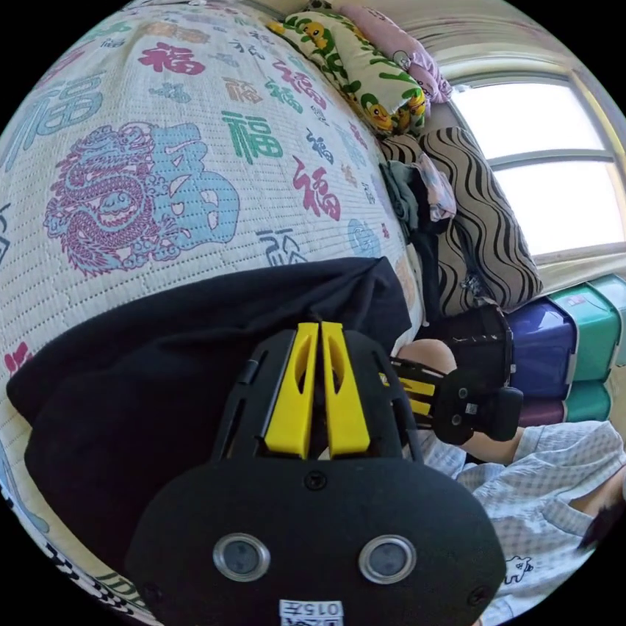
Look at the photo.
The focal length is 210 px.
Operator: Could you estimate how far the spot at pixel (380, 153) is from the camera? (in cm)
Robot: I'd say 77.1 cm.
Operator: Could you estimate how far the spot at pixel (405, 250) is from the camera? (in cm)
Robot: I'd say 64.2 cm.
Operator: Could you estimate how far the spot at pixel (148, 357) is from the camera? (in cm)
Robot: I'd say 11.3 cm.
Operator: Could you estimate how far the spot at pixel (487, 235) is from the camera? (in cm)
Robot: I'd say 73.5 cm.
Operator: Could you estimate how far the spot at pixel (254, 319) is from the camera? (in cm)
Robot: I'd say 18.0 cm.
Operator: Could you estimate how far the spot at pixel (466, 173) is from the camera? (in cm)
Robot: I'd say 69.7 cm.
